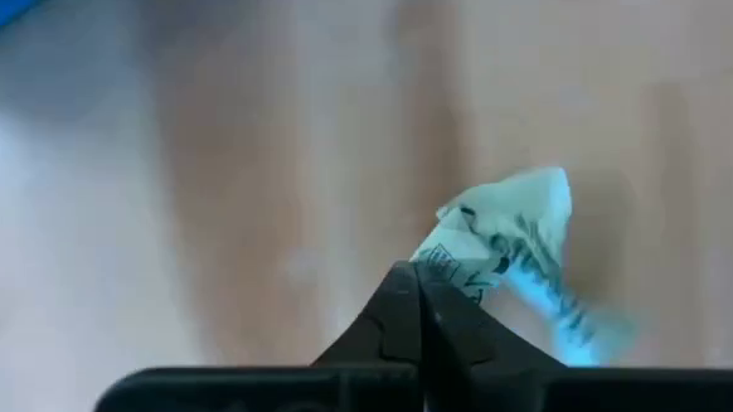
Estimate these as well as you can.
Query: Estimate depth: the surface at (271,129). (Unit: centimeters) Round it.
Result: about 11cm
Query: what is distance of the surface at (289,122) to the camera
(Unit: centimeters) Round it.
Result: about 11cm
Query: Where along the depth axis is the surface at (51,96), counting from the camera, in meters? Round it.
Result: about 0.11m
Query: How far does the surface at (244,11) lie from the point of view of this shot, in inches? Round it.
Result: about 4in
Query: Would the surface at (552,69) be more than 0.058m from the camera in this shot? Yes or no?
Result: yes
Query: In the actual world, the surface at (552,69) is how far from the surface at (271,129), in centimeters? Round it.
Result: about 7cm
